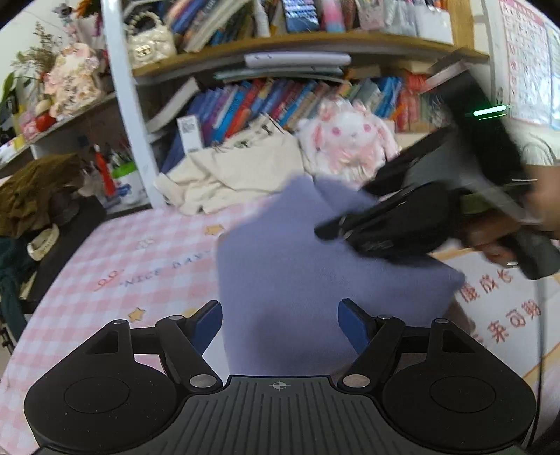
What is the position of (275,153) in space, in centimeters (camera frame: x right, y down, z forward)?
(-1.1, -18.4, 52.5)

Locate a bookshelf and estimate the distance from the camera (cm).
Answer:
[280, 101], 55.2 cm

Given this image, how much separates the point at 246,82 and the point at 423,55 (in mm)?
485

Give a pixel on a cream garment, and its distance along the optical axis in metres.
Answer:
(231, 171), 0.520 metres

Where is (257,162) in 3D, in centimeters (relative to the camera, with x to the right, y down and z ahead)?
(-4.9, -16.3, 52.6)

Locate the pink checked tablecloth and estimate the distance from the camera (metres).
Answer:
(115, 266), 0.390 metres

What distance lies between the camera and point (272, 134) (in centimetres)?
54.8

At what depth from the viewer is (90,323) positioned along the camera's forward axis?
28.1 cm

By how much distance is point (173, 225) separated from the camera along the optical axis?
48.2 cm

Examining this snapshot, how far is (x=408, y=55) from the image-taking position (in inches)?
19.83

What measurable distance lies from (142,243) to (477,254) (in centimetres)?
55.7

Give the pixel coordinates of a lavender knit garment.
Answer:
(286, 280)

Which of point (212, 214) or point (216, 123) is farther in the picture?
point (216, 123)

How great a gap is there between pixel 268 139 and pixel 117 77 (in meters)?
0.377

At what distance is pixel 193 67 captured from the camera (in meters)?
0.510

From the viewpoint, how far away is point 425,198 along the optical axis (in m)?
0.135

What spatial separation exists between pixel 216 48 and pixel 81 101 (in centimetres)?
33.6

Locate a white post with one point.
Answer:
[126,101]

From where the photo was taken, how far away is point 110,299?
1.051ft

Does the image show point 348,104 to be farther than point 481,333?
Yes

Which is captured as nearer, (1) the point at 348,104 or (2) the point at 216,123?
(1) the point at 348,104

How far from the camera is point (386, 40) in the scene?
417 mm
